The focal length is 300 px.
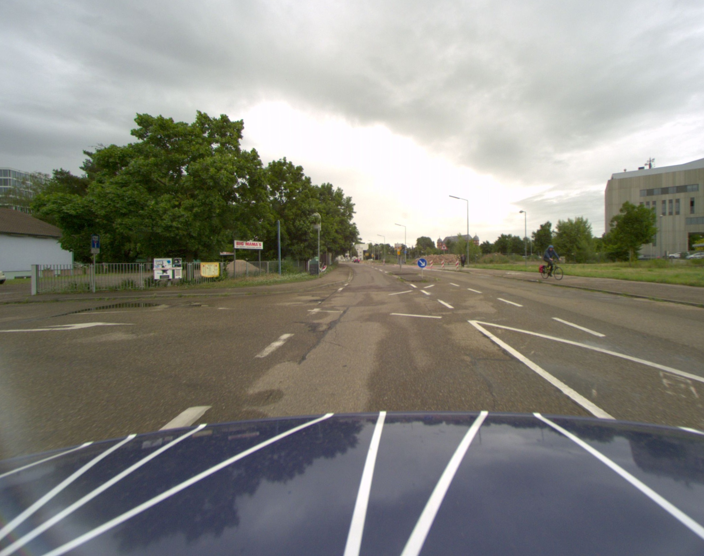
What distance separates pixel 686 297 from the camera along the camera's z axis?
29.0 feet

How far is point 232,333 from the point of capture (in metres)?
7.32

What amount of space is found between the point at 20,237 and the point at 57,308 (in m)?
29.8

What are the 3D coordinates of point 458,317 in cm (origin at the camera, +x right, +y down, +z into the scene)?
(291, 106, 790)

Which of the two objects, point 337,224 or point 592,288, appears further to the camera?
point 337,224

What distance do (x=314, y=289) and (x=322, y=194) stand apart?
3601cm

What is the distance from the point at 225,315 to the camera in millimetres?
9739

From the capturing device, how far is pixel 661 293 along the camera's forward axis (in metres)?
9.80

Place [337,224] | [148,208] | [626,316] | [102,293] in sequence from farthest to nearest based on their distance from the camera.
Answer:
[337,224], [102,293], [148,208], [626,316]

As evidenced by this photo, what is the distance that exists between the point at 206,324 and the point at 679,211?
11059 centimetres

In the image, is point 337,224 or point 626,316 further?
point 337,224

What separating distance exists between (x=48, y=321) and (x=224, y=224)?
916cm

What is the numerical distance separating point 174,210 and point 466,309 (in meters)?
15.9

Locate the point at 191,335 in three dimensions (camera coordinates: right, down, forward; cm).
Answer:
(-356, 128, 730)

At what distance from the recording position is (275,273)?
22.8 metres

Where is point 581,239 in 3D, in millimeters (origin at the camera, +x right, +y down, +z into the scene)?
(40799, -6730, 48824)

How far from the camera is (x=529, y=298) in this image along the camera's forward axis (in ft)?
34.2

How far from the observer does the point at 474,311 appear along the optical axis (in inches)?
342

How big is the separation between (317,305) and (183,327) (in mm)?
4020

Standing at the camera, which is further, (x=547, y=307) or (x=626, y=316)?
(x=547, y=307)

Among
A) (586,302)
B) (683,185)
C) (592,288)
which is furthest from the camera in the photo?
(683,185)

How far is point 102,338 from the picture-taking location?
7.46 metres

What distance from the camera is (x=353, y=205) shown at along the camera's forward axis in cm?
5060
